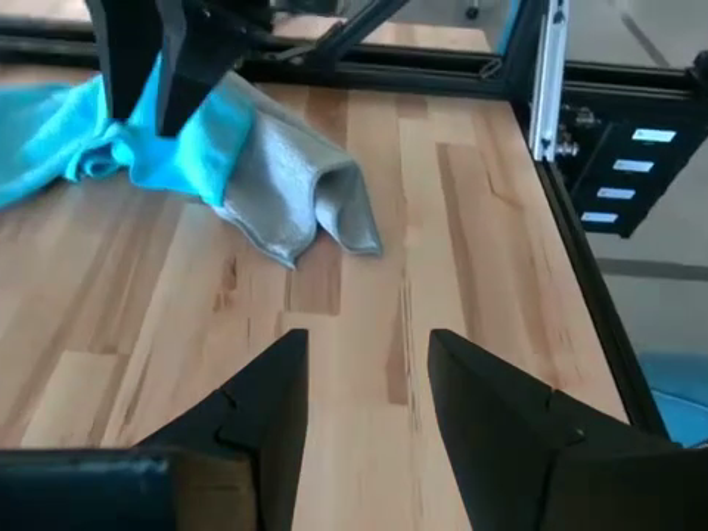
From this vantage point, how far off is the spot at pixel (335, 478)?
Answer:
It's about 26.3 centimetres away.
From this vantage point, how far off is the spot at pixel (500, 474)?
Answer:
It's about 7.3 centimetres away.
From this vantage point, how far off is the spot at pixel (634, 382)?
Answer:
It's about 32.4 centimetres away.
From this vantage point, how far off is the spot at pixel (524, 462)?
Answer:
It's about 6.6 centimetres away.
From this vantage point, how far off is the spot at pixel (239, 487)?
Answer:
It's about 5.1 centimetres away.
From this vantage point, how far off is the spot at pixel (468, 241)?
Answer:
It's about 39.9 centimetres away.
